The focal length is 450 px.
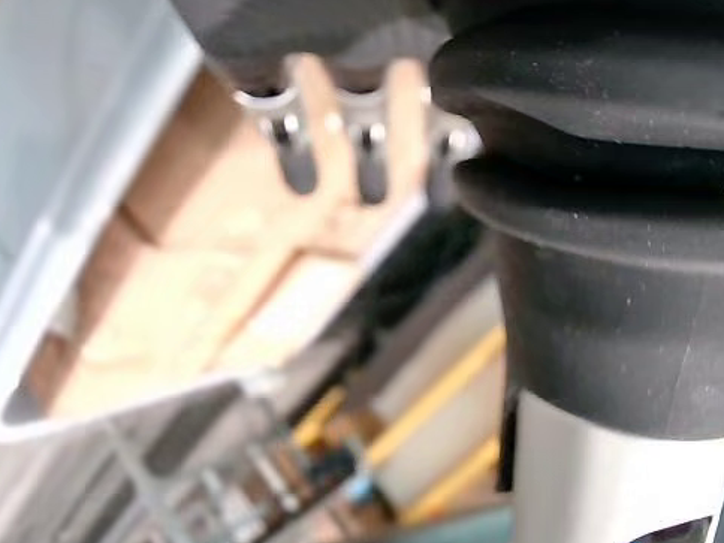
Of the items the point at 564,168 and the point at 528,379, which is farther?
the point at 528,379

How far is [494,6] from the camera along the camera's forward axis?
0.064 meters

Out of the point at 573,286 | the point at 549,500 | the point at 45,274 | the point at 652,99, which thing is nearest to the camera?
the point at 652,99

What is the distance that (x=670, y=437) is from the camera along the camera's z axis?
8.6 cm

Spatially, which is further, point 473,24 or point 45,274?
point 45,274

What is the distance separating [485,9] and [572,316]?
0.056m

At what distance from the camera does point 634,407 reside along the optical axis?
0.279ft

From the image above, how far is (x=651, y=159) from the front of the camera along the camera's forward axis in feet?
0.195

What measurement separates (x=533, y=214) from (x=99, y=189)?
344 mm

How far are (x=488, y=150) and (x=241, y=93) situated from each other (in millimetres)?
76

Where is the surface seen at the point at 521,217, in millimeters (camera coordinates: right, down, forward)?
(24, -8, 68)

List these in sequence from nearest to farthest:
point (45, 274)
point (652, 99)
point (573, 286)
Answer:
point (652, 99)
point (573, 286)
point (45, 274)

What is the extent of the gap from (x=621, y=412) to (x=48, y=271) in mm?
403

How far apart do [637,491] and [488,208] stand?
0.233 ft

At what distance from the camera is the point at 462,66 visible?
2.63 inches

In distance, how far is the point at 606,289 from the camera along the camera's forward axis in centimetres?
7.0

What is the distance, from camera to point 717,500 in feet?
0.312

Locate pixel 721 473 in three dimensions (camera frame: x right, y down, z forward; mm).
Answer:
(77, 43, 91)

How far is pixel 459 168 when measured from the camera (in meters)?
0.081

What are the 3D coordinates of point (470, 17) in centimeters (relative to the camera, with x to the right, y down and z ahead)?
(1.6, -3.7, 6.8)

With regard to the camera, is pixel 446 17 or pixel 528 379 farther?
pixel 528 379

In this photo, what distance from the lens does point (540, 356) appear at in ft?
0.330

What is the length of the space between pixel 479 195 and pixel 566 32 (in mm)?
27
